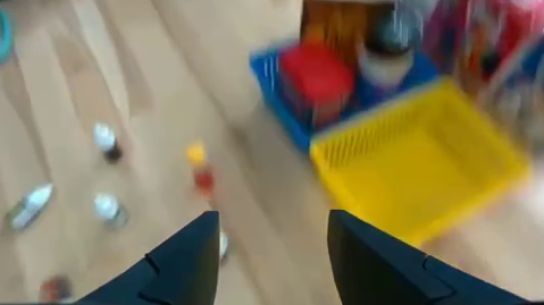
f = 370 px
Comparing pixel (84, 16) and pixel (81, 188), the smaller distance from the camera belongs to pixel (81, 188).
The depth at pixel (3, 277) is 0.310 m.
The z-distance from the camera to pixel (287, 83) is 0.342 m.
The segment joining pixel (84, 16) and pixel (251, 297) has a length of 0.421 m.
The estimated depth of pixel (251, 297) from the camera is 0.311 m.
The distance from pixel (169, 284) to pixel (3, 277) is 0.345 m.
Comparing pixel (169, 284) and pixel (232, 77), the more distant object is pixel (232, 77).
The distance of pixel (81, 188) from pixel (232, 77) is about 0.205 m.
